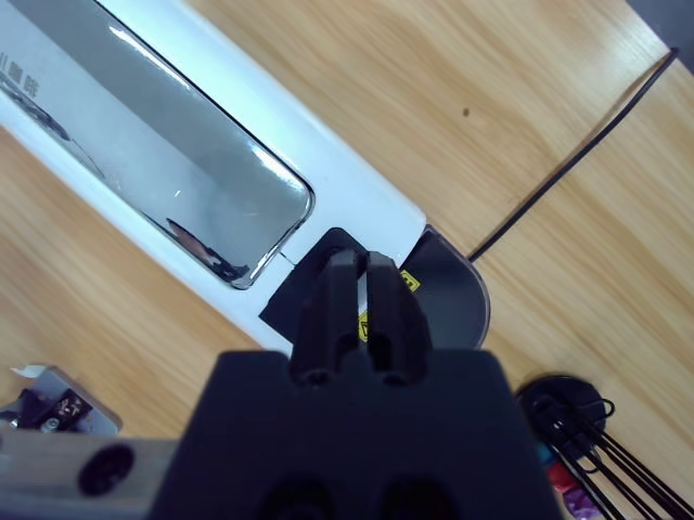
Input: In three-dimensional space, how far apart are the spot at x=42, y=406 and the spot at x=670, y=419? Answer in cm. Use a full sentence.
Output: The segment joining the spot at x=42, y=406 and the spot at x=670, y=419 has a length of 71.6cm.
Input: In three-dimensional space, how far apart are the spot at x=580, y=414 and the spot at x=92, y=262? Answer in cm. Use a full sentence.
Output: The segment joining the spot at x=580, y=414 and the spot at x=92, y=262 has a length of 55.1cm.
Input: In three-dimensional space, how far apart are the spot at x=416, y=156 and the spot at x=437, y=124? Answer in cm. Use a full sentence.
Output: The segment joining the spot at x=416, y=156 and the spot at x=437, y=124 has a length of 3.7cm.
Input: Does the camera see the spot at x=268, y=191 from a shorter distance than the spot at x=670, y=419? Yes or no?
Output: yes
